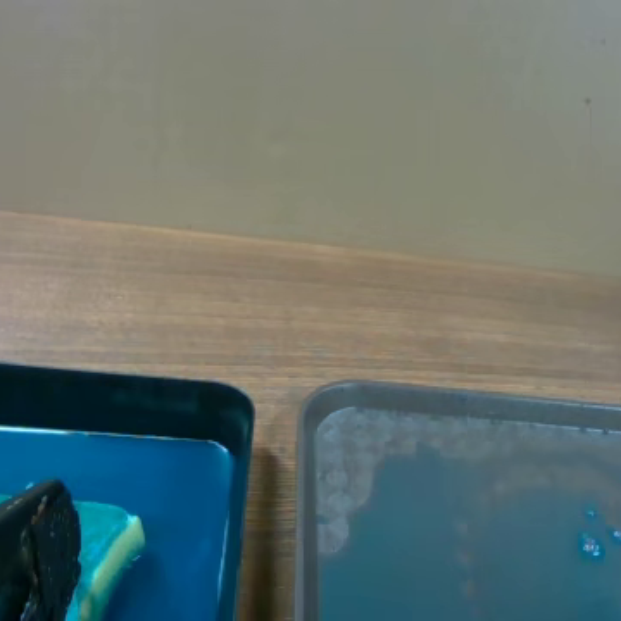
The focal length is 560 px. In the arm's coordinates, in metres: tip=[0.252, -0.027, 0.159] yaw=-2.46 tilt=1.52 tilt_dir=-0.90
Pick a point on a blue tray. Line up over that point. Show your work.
Blue tray: at (66, 388)
Spot straight below the gripper: below the picture
Gap right in the picture ≈ -0.137 m
Gap up in the picture ≈ 0.179 m
Picture right, in the arm's axes = (cos(yaw), sin(yaw)) = (cos(-2.46), sin(-2.46)) = (-0.777, -0.630)
Picture up, in the arm's axes = (-sin(yaw), cos(yaw)) = (0.630, -0.777)
Move = gap right × picture right + gap up × picture up = -0.137 × (-0.777, -0.630) + 0.179 × (0.630, -0.777) = (0.219, -0.053) m
Target = tip + move = (0.252, -0.027) + (0.219, -0.053) = (0.471, -0.080) m
Distance to move = √(0.219² + (-0.053)²) = 0.225 m
Lined up before moving (within 0.02 m)? 0.225 ≥ 0.02, so no
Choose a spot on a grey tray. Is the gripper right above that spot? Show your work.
Grey tray: at (547, 411)
Spot straight below the gripper: below the picture
Gap right in the picture ≈ 0.172 m
Gap up in the picture ≈ 0.256 m
Picture right, in the arm's axes = (cos(yaw), sin(yaw)) = (cos(-2.46), sin(-2.46)) = (-0.777, -0.630)
Picture up, in the arm's axes = (-sin(yaw), cos(yaw)) = (0.630, -0.777)
Move = gap right × picture right + gap up × picture up = 0.172 × (-0.777, -0.630) + 0.256 × (0.630, -0.777) = (0.028, -0.307) m
Target = tip + move = (0.252, -0.027) + (0.028, -0.307) = (0.280, -0.334) m
Distance to move = √(0.028² + (-0.307)²) = 0.308 m
Lined up (within 0.02 m)? 0.308 ≥ 0.02, so no
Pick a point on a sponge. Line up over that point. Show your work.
Sponge: at (112, 535)
Spot straight below the gripper: below the picture
Gap right in the picture ≈ -0.079 m
Gap up in the picture ≈ 0.093 m
Picture right, in the arm's axes = (cos(yaw), sin(yaw)) = (cos(-2.46), sin(-2.46)) = (-0.777, -0.630)
Picture up, in the arm's axes = (-sin(yaw), cos(yaw)) = (0.630, -0.777)
Move = gap right × picture right + gap up × picture up = -0.079 × (-0.777, -0.630) + 0.093 × (0.630, -0.777) = (0.120, -0.022) m
Target = tip + move = (0.252, -0.027) + (0.120, -0.022) = (0.372, -0.049) m
Distance to move = √(0.120² + (-0.022)²) = 0.122 m
Lined up before moving (within 0.02 m)? 0.122 ≥ 0.02, so no
